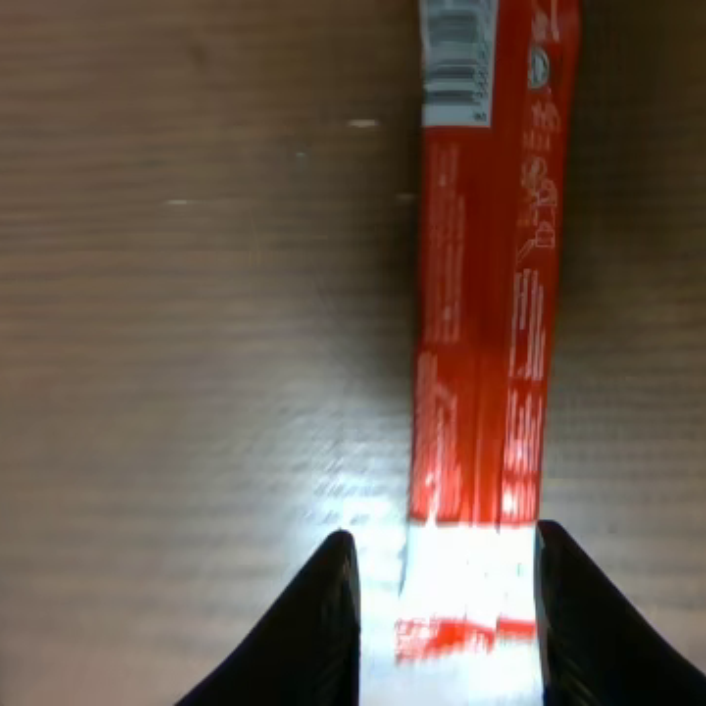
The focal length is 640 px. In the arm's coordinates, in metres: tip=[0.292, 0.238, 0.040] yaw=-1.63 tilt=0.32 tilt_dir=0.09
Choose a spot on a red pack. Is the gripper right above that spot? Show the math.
Red pack: pixel (501, 42)
Going straight down, the gripper lands at: (441, 493)
Offset right in the image ≈ 0.011 m
Offset up in the image ≈ 0.089 m
Image right, in the arm's axes = (cos(yaw), sin(yaw)) = (cos(-1.63), sin(-1.63)) = (-0.059, -0.998)
Image up, in the arm's axes = (-sin(yaw), cos(yaw)) = (0.998, -0.059)
Move = offset right * image right + offset up * image up = 0.011 * (-0.059, -0.998) + 0.089 * (0.998, -0.059) = (0.088, -0.016) m
Goal = tip + move = (0.292, 0.238) + (0.088, -0.016) = (0.380, 0.222) m
Length of the move = sqrt(0.088^2 + (-0.016)^2) = 0.089 m
Lined up (within 0.02 m)? 0.089 >= 0.02, so no
